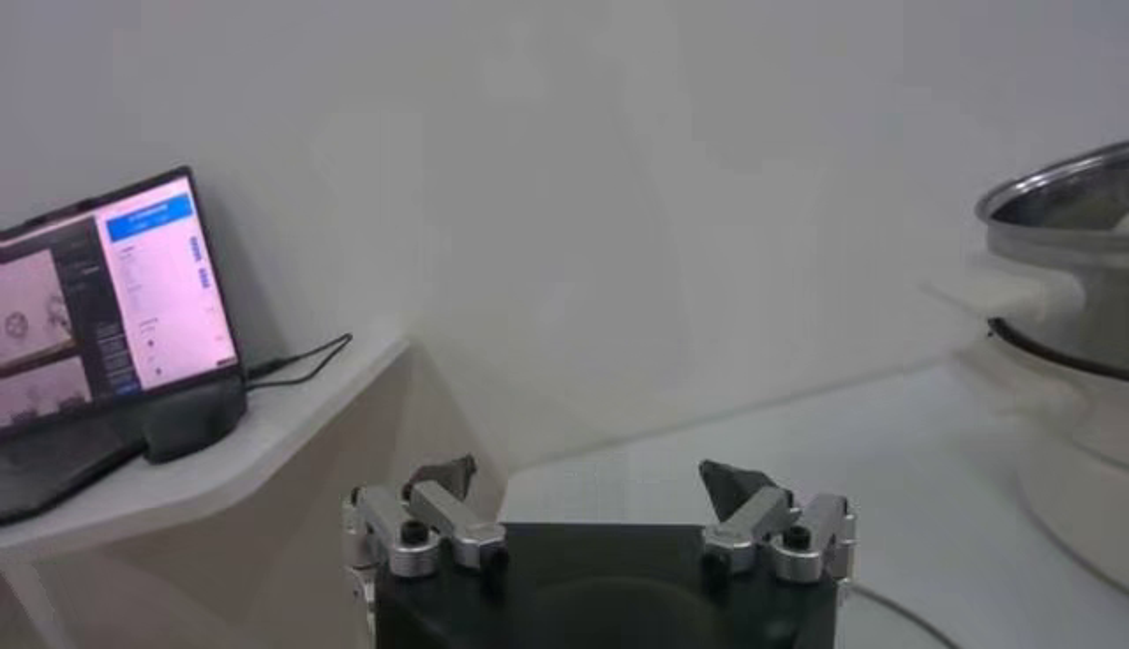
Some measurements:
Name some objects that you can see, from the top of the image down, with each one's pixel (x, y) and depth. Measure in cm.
white electric cooking pot: [1052, 283]; 29.1 cm
black laptop: [112, 305]; 66.4 cm

